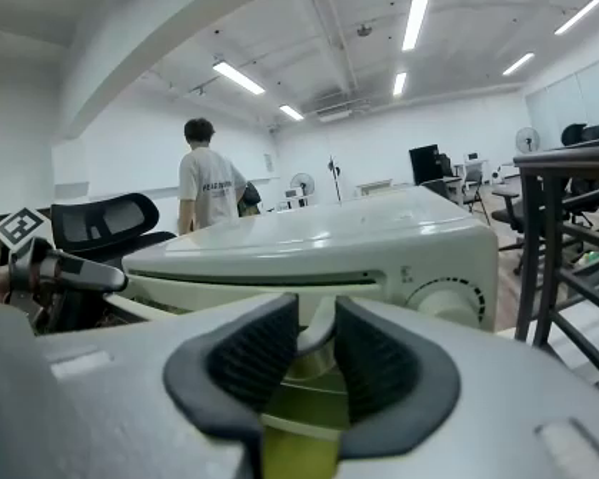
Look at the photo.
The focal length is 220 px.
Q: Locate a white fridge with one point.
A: I don't see any white fridge in this image.
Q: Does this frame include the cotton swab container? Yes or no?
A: No.
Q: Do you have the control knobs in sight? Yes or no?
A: Yes.
